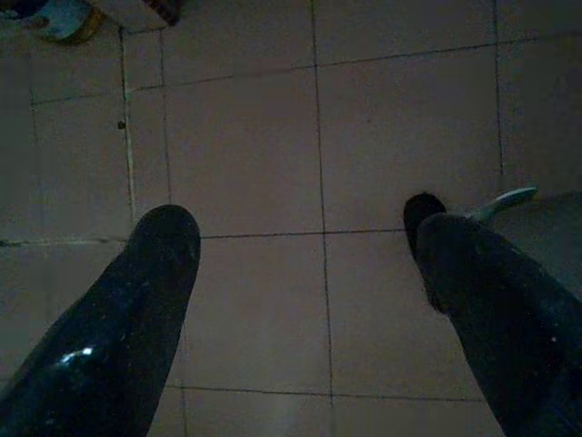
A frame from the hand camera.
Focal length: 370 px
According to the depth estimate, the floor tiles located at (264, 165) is 650 mm from the camera.
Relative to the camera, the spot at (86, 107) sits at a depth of 695 mm.
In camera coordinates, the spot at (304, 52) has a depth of 620 mm.
